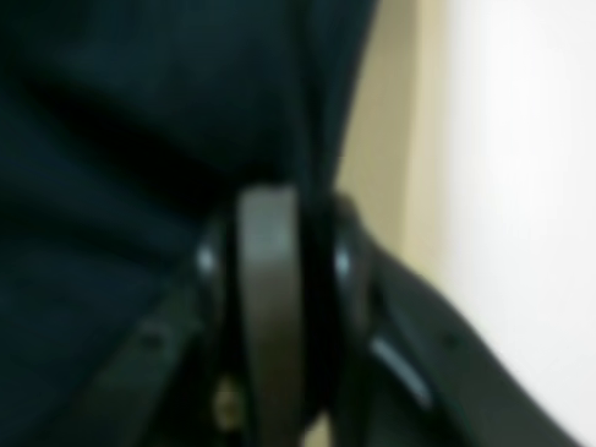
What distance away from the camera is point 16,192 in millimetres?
153

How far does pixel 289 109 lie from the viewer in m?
0.150

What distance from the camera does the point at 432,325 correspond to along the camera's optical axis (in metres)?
0.084

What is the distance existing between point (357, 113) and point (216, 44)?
0.036m

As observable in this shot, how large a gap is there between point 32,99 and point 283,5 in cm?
6.4

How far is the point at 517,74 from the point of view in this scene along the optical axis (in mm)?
162

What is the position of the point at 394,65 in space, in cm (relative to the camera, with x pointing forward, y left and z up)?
(16.6, -2.4, 3.8)

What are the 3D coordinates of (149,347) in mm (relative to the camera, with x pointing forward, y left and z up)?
(83, 18, -16)

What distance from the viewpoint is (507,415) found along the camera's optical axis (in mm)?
68

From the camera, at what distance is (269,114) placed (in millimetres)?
149

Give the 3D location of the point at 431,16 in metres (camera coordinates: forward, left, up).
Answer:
(0.170, -0.033, 0.050)

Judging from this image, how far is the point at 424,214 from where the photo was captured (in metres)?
0.155

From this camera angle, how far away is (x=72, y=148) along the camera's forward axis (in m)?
0.158

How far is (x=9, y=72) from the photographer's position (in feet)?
0.552

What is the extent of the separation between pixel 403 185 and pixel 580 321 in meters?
0.049
